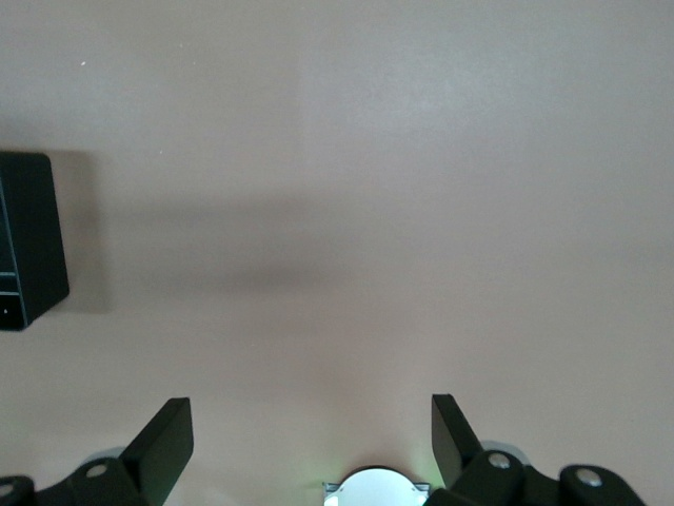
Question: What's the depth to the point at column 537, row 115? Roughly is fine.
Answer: approx. 21 in

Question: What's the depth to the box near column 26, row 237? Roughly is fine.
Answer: approx. 21 in

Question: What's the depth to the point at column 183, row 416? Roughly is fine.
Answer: approx. 6 in

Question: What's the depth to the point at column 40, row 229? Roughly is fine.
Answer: approx. 22 in

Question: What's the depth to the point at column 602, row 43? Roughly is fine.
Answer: approx. 20 in

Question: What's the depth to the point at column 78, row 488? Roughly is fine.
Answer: approx. 4 in

